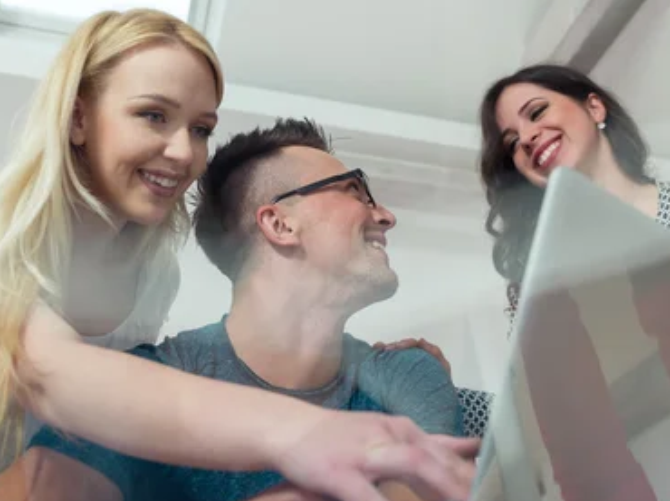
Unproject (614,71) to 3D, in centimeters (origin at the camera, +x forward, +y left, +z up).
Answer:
(80, -22, 14)

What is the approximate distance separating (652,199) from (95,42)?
367mm

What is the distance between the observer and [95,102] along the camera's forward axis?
609 mm

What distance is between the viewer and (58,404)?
512 mm

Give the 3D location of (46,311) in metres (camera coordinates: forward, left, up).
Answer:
(0.55, 0.16, -0.03)

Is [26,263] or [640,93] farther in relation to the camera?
[640,93]

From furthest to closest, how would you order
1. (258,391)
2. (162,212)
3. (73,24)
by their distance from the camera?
(73,24), (162,212), (258,391)

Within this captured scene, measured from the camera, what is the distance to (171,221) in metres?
0.60

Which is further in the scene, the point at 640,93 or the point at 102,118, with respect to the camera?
the point at 640,93

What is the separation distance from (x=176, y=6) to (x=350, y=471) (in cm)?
46

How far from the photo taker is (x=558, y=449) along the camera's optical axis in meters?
0.50

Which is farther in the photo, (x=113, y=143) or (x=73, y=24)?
(x=73, y=24)

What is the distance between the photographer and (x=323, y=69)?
2.67ft

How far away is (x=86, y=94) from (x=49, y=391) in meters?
0.20

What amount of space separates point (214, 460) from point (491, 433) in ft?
0.45

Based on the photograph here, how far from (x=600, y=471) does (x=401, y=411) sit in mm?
107

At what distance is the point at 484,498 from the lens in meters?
0.47

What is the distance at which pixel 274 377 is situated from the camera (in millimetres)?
525

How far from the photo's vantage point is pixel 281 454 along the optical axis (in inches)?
18.7

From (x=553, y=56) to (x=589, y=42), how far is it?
6 cm

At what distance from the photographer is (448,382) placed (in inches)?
22.8

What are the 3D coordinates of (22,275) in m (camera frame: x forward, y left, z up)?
(0.56, 0.18, -0.01)

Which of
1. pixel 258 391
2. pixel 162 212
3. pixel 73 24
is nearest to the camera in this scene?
pixel 258 391
